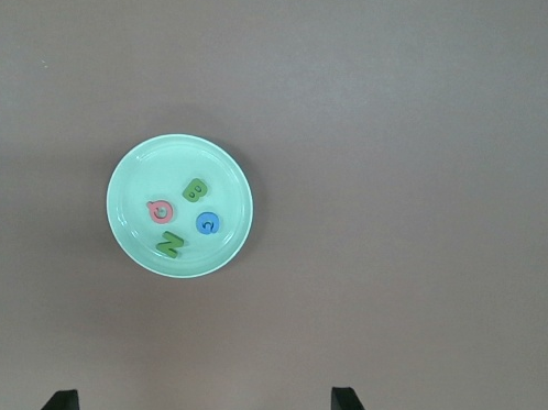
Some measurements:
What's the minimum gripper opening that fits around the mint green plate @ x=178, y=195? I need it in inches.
Just about 7.7 in.

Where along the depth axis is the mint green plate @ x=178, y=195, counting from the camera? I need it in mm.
The camera is 592 mm from the mint green plate @ x=178, y=195.

